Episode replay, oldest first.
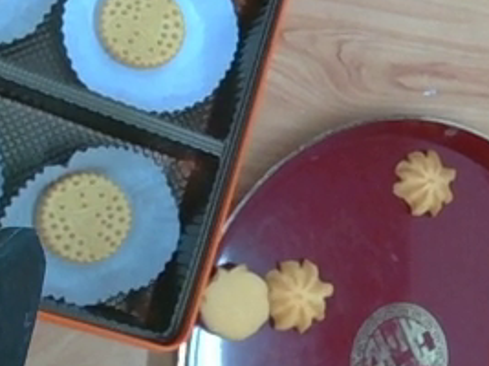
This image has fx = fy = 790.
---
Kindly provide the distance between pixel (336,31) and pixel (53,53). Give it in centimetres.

17.8 cm

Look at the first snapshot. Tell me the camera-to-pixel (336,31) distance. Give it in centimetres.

49.6 cm

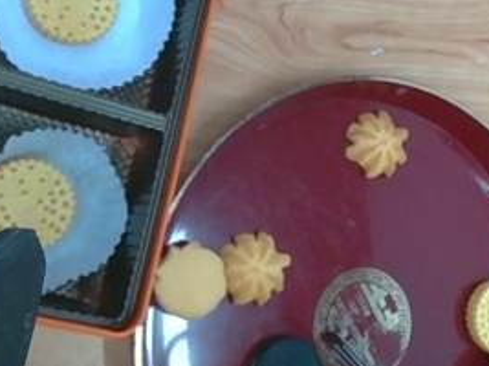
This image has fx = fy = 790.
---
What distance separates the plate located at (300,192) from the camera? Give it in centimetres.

47.4 cm

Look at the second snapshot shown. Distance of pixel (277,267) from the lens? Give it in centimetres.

45.9 cm

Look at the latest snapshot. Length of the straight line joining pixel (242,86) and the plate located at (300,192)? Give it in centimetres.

7.2 cm

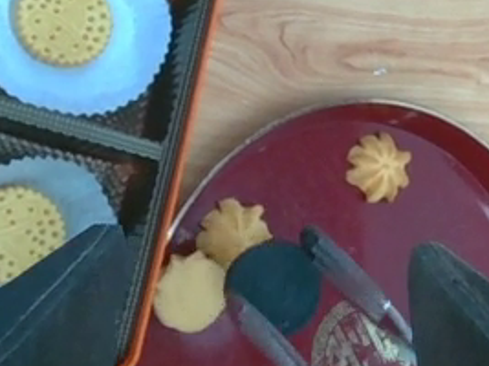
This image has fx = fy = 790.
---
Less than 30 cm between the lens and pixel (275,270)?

No

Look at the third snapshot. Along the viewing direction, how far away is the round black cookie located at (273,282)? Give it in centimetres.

43.3 cm

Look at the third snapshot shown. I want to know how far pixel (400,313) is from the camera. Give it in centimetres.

48.3 cm

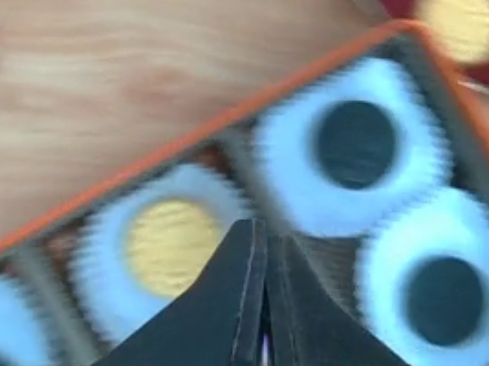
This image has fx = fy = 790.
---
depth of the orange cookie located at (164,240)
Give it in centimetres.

37.8 cm

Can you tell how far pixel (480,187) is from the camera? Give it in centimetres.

40.1 cm

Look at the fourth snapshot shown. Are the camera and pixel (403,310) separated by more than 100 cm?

No

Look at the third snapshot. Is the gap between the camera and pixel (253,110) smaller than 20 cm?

No

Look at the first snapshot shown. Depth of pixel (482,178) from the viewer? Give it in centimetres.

52.6 cm

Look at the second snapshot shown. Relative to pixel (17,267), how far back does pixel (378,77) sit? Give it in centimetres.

34.1 cm

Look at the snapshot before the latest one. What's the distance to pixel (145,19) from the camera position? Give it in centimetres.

41.2 cm

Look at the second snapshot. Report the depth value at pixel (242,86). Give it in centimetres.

46.6 cm

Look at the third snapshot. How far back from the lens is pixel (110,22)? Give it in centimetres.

40.3 cm

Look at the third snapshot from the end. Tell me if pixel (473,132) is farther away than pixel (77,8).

Yes

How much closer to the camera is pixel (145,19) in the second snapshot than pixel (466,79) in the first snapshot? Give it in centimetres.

10.7 cm

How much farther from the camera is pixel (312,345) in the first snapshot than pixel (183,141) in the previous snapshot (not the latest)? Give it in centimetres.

9.7 cm

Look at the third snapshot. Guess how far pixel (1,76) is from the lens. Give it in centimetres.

37.5 cm

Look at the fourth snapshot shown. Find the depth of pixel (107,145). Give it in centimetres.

39.2 cm

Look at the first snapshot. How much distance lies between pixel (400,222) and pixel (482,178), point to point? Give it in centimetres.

7.2 cm

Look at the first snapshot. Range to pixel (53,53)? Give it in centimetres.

41.9 cm

